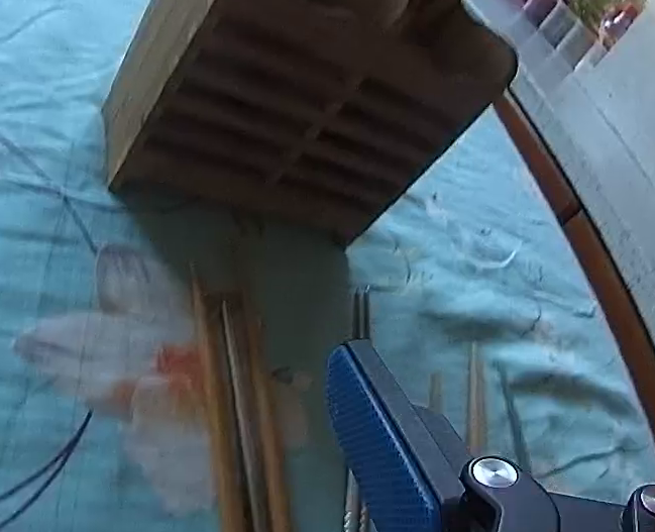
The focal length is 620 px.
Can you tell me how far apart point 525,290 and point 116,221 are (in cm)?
31.8

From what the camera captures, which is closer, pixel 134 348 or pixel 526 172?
pixel 134 348

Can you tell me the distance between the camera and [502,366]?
0.37m

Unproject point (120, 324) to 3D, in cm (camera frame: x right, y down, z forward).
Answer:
(-7.4, 2.2, 21.6)

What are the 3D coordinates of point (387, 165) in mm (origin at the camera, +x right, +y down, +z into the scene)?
(29, -46, 292)

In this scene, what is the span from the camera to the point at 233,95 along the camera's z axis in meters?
0.23

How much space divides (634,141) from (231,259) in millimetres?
850

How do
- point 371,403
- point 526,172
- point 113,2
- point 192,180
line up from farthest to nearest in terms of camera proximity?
1. point 526,172
2. point 113,2
3. point 192,180
4. point 371,403

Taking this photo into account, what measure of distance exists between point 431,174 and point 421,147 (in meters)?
0.18

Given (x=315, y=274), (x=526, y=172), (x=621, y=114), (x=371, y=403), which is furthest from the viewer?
(x=621, y=114)

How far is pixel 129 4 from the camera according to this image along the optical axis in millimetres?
351

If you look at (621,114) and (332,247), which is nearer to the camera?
(332,247)

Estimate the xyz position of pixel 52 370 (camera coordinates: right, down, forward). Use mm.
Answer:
(-87, 36, 187)

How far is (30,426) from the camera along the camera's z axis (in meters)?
0.17

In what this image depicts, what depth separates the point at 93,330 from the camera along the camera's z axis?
0.679ft

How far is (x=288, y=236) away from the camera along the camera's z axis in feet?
1.02

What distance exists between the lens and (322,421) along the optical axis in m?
0.25

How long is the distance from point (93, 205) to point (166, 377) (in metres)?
0.08

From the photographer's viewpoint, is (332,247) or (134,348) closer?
(134,348)

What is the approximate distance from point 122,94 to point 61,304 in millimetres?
105

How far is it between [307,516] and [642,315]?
450 mm

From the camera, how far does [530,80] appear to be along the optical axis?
0.70 metres

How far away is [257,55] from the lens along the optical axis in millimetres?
219
